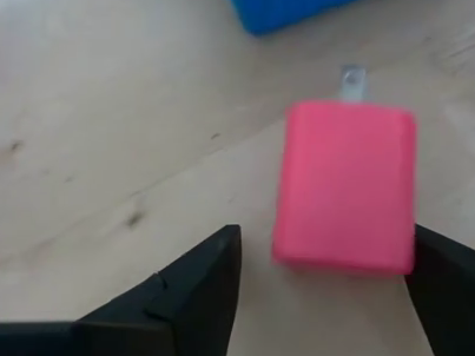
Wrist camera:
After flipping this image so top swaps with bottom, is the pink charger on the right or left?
Right.

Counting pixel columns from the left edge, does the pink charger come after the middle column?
Yes.

